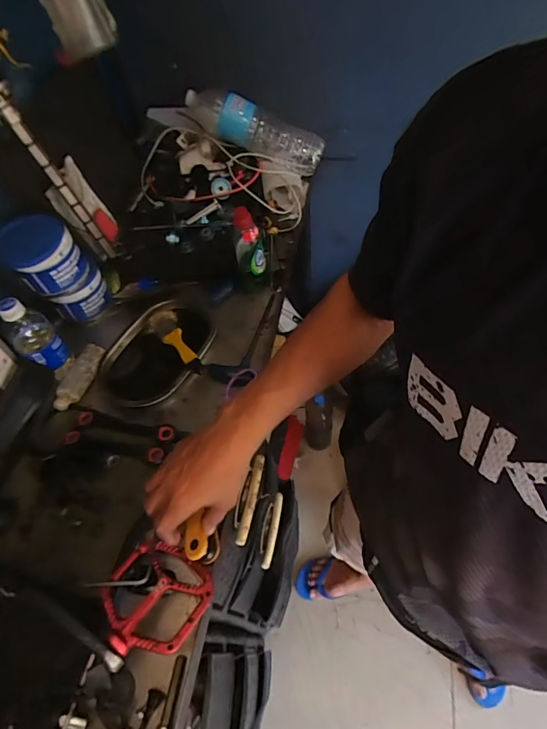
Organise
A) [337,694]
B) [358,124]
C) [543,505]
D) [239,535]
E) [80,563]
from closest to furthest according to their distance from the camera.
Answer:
[543,505], [80,563], [239,535], [358,124], [337,694]

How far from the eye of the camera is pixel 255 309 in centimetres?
75.5

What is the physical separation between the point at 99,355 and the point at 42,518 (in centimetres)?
25.4

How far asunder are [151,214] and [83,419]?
1.484 ft

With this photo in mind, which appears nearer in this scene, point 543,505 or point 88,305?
point 543,505

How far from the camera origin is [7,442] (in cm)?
64.0

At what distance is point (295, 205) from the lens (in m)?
0.914

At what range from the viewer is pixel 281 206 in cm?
91.8

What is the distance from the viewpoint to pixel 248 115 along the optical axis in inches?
34.03

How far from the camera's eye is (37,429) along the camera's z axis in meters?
0.661

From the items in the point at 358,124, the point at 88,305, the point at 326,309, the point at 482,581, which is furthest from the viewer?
the point at 358,124

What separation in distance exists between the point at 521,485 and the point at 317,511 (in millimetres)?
1200

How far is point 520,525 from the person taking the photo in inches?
9.63

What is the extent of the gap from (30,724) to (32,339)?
0.470 meters

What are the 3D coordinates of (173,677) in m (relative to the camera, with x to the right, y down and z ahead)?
(-0.107, 0.338, 0.480)

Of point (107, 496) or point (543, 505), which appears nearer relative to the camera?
point (543, 505)

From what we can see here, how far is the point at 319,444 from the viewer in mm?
1424

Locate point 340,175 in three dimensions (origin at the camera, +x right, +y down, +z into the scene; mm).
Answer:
(164, -460, 988)

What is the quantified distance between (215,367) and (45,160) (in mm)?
407

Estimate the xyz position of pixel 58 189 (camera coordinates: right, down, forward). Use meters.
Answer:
(-0.346, -0.285, 0.678)

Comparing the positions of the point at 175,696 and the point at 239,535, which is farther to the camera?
the point at 239,535

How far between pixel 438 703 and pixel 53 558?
1.022 m

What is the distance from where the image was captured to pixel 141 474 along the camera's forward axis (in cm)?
60.5
